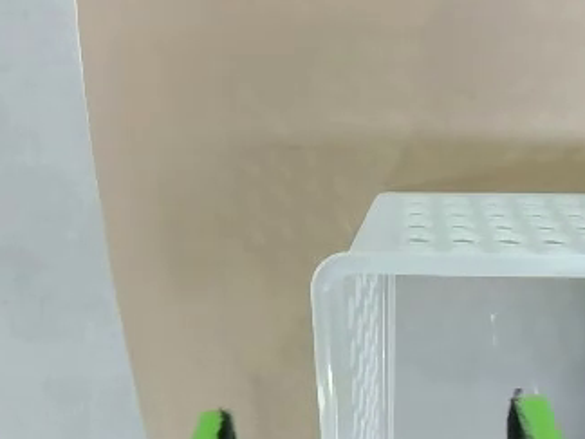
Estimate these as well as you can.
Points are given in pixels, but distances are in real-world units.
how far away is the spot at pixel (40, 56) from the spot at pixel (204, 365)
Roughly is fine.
Best guess: 1.08 m.
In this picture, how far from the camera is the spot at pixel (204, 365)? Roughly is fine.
Looks like 0.25 m.
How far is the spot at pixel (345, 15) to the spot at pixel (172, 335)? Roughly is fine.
My estimate is 0.13 m.
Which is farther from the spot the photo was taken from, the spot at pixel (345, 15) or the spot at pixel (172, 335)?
Farther: the spot at pixel (172, 335)
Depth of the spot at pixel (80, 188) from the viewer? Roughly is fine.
The camera is 1.24 m from the spot at pixel (80, 188).
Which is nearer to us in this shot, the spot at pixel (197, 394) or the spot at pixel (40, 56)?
It looks like the spot at pixel (197, 394) is nearer.
